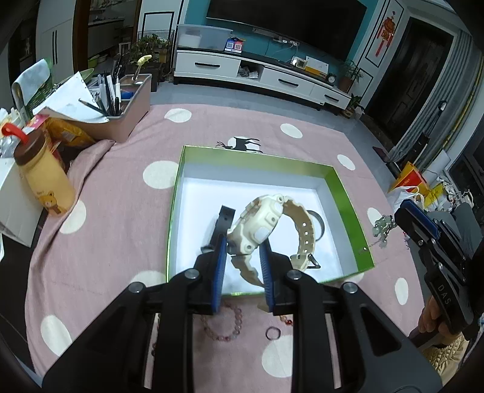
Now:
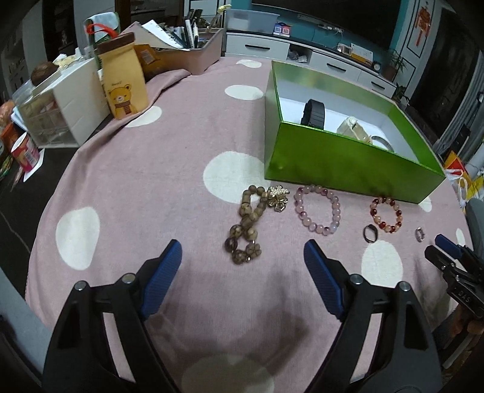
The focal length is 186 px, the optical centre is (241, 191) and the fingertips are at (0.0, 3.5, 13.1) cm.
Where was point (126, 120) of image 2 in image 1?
[58, 224]
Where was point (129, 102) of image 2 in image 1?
[57, 204]
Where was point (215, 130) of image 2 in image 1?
[130, 242]
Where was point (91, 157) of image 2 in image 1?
[42, 266]
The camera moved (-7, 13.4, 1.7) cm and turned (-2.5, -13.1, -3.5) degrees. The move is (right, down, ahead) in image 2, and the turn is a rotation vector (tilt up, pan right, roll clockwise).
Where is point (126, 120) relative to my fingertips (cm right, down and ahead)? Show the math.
Same point in image 1: (58, 224)
Lens distortion: too large to triangulate
Estimated depth ≈ 22.8 cm
Right of the camera ≈ -17.5 cm
Down from the camera ≈ -10.8 cm
From the fingertips = (right, down, depth) − fingertips = (-17.5, -10.8, 22.8) − (0.0, 3.5, 13.1) = (-17.5, -14.3, 9.7) cm
Between the fingers? no
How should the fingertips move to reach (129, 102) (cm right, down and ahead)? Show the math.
Same point in image 1: (57, 204)
Lens distortion: too large to triangulate
Estimated depth ≈ 22.6 cm
Right of the camera ≈ -17.4 cm
Down from the camera ≈ -13.9 cm
From the fingertips = (right, down, depth) − fingertips = (-17.4, -13.9, 22.6) − (0.0, 3.5, 13.1) = (-17.4, -17.4, 9.5) cm
Between the fingers? no
